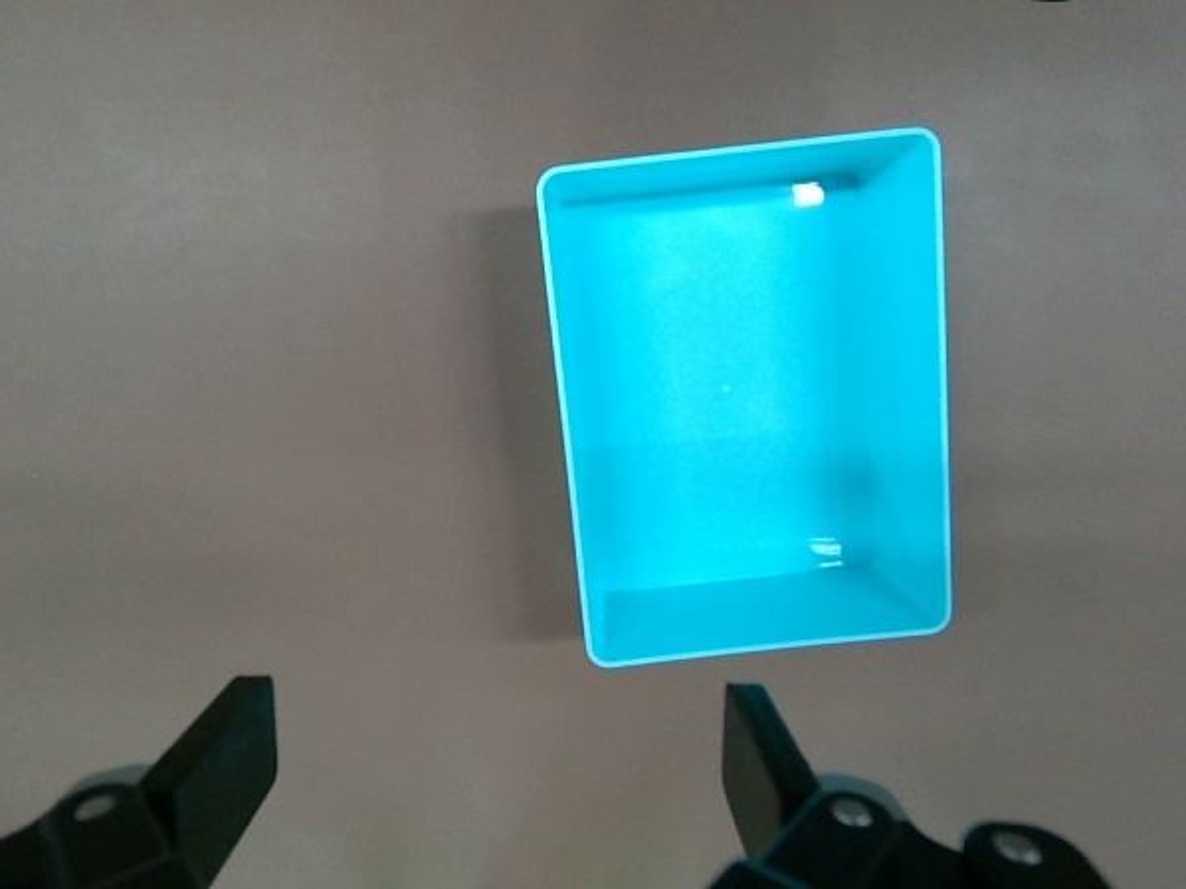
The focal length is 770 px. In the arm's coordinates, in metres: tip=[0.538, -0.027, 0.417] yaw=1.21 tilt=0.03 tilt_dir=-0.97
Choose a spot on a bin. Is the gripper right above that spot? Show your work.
Bin: pixel (751, 393)
Going straight down, the gripper lands at: (547, 417)
Error right in the image ≈ 0.153 m
Error up in the image ≈ 0.017 m
Image right, in the arm's axes = (cos(yaw), sin(yaw)) = (cos(1.21), sin(1.21)) = (0.353, 0.936)
Image up, in the arm's axes = (-sin(yaw), cos(yaw)) = (-0.936, 0.353)
Move = error right · image right + error up · image up = 0.153 · (0.353, 0.936) + 0.017 · (-0.936, 0.353) = (0.038, 0.149) m
Goal = tip + move = (0.538, -0.027) + (0.038, 0.149) = (0.576, 0.122) m
Distance to move = √(0.038² + 0.149²) = 0.154 m
Lined up (within 0.02 m)? 0.154 ≥ 0.02, so no
